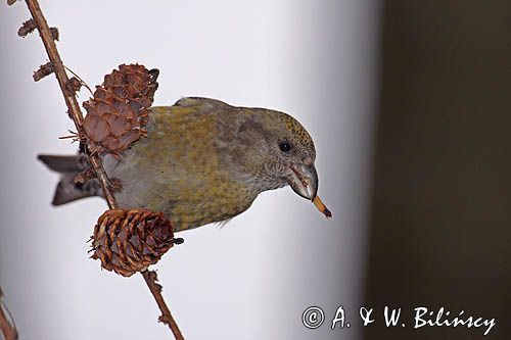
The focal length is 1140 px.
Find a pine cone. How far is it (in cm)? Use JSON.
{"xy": [120, 109], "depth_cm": 38.6}
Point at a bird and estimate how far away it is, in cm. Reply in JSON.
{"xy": [201, 162], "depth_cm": 52.7}
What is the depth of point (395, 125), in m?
0.759
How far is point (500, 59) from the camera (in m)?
0.717
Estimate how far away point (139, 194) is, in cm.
50.2
